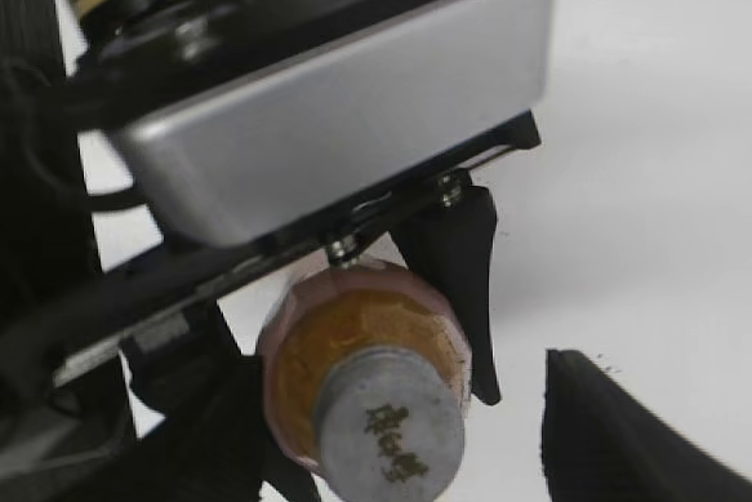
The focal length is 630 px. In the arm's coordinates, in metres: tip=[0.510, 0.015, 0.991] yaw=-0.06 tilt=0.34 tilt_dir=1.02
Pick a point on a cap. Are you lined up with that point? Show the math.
Cap: pixel (390, 430)
Going straight down, the gripper lands at: (409, 402)
Error right in the picture ≈ -0.004 m
Error up in the picture ≈ -0.004 m
Picture right, in the arm's axes = (cos(yaw), sin(yaw)) = (cos(-0.06), sin(-0.06)) = (0.998, -0.060)
Picture up, in the arm's axes = (-sin(yaw), cos(yaw)) = (0.060, 0.998)
Move = error right × picture right + error up × picture up = -0.004 × (0.998, -0.060) + (-0.004) × (0.060, 0.998) = (-0.004, -0.004) m
Target = tip + move = (0.510, 0.015) + (-0.004, -0.004) = (0.506, 0.011) m
Length of the move = √((-0.004)² + (-0.004)²) = 0.006 m
Lined up (within 0.02 m)? 0.006 < 0.02, so yes
